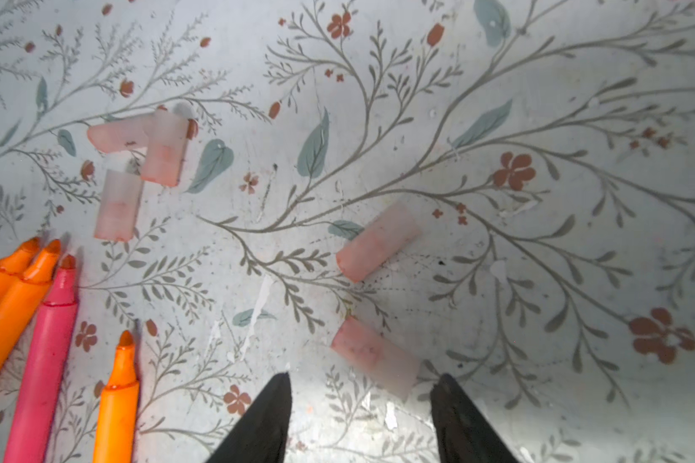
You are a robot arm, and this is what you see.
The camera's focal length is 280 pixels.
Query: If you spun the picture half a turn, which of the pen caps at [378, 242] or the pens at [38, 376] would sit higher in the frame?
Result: the pens
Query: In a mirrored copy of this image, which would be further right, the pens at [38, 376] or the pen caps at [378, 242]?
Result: the pens
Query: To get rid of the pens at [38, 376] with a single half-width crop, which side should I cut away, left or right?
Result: left
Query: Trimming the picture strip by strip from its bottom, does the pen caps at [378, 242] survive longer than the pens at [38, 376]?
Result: yes
